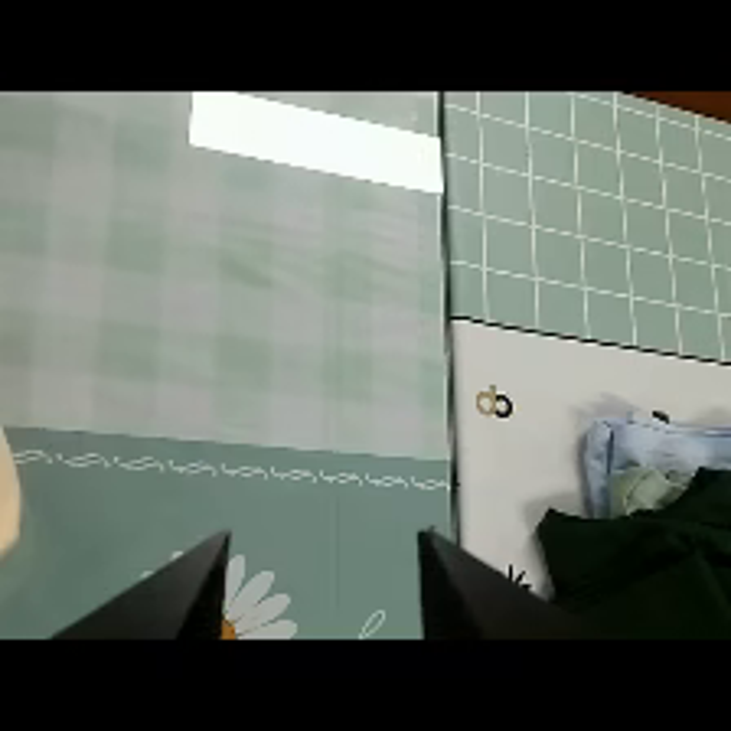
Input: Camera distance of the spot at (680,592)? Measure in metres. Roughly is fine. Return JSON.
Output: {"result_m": 0.53}
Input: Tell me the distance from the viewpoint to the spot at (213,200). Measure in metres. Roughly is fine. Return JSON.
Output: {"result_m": 0.57}
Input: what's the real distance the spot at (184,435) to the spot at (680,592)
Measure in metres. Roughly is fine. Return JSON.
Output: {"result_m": 0.36}
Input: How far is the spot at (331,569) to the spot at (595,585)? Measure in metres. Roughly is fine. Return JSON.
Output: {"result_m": 0.20}
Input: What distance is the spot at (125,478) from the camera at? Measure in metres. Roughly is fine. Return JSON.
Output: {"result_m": 0.50}
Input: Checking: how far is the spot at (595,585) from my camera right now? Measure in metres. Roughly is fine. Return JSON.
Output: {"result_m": 0.55}
